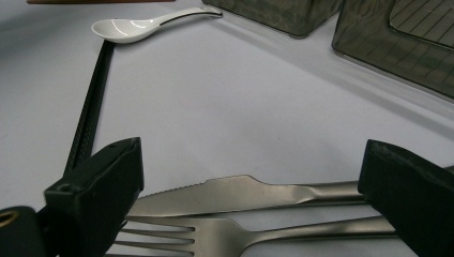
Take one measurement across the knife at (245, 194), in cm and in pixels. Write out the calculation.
Actual size ≈ 1.9 cm
Edges: (244, 174), (246, 209)
Size in the image = sqrt((246 - 244)^2 + (209 - 174)^2) = 35 px
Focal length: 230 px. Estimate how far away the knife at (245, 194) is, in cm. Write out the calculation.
Depth = focal length * actual size / size in the image = 230 * 1.9 / 35 = 12.5 cm
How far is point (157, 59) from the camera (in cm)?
22.3
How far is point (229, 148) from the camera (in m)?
0.149
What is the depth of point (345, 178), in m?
0.127
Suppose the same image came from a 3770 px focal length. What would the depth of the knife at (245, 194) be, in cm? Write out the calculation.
Depth = focal length * actual size / size in the image = 3770 * 1.9 / 35 = 204.7 cm
